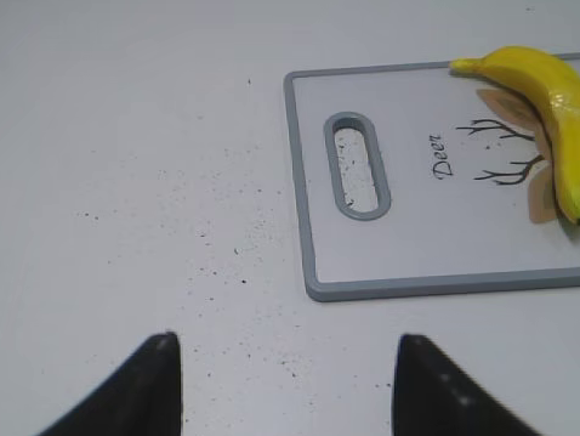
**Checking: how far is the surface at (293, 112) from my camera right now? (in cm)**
48.9cm.

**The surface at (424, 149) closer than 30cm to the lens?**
No.

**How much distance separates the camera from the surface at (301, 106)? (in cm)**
49.3cm.

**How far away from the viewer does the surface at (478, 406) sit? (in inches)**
3.5in.

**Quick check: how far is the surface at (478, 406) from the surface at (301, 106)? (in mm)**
421mm.

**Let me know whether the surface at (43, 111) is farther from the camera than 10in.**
Yes.

